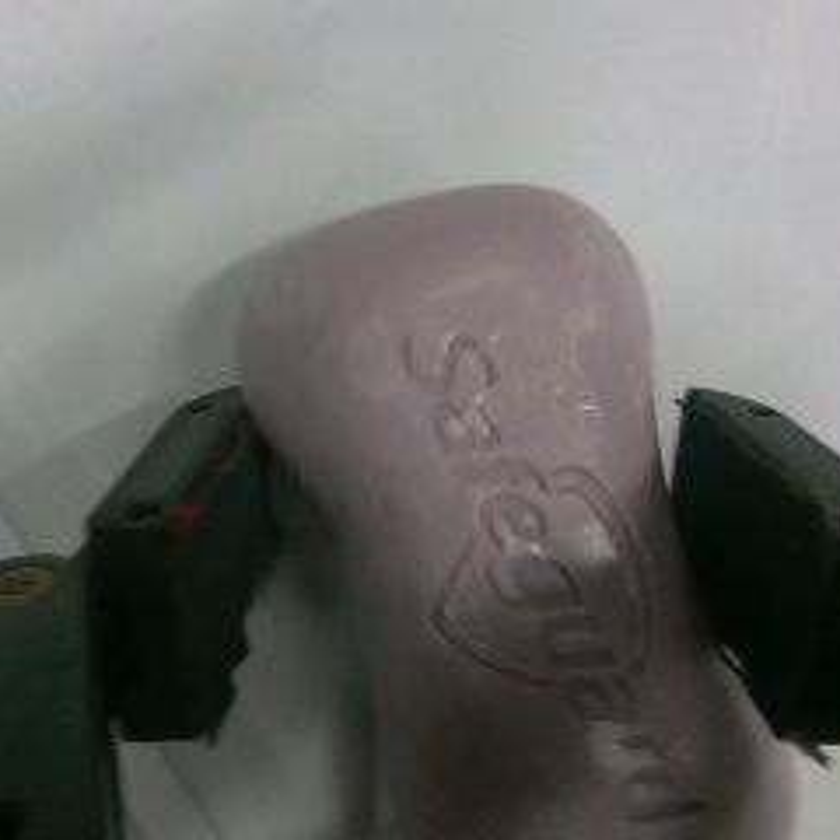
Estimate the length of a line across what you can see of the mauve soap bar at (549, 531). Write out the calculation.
Real span ≈ 3.5 cm
Endpoints: (351, 590), (667, 497)
Span in the image = √((667 - 351)² + (590 - 497)²) = 329 px
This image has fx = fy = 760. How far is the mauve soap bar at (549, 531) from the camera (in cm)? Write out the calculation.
Distance = focal length × real span / span in the image = 760 × 3.5 / 329 = 8.1 cm
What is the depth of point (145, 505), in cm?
6.9
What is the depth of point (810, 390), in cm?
11.8
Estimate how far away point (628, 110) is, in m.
0.119
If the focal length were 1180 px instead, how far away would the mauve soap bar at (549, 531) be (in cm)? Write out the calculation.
Distance = focal length × real span / span in the image = 1180 × 3.5 / 329 = 12.6 cm
